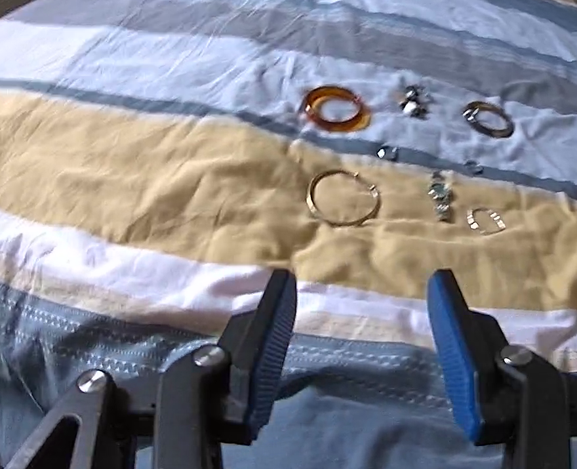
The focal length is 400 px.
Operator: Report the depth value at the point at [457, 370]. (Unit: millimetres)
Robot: 78 millimetres
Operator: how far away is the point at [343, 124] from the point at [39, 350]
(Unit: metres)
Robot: 0.398 metres
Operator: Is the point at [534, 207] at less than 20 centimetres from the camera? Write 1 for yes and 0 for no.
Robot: 0
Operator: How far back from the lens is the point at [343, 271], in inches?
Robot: 13.0 inches
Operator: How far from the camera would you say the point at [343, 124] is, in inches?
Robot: 18.0 inches
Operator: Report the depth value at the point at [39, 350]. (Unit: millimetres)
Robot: 274 millimetres
